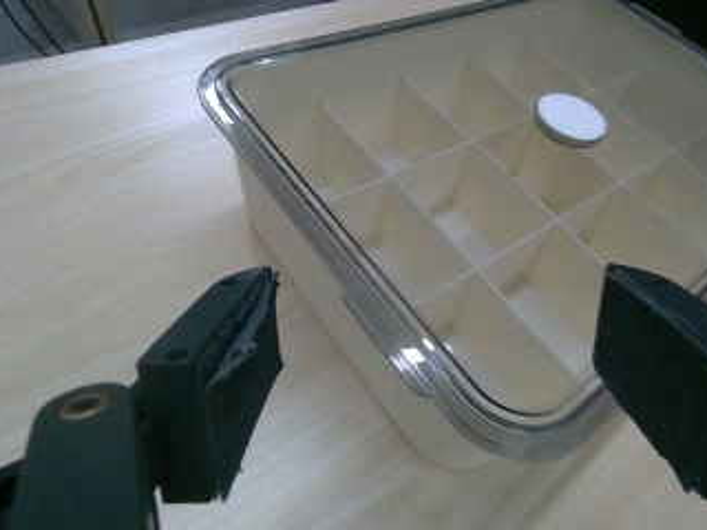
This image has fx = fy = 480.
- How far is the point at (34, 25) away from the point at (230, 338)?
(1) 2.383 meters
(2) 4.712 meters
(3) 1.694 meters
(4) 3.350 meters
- (3) 1.694 meters
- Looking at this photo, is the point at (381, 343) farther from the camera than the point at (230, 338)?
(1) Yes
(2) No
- (1) Yes
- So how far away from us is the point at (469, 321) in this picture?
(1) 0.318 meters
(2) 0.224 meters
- (2) 0.224 meters
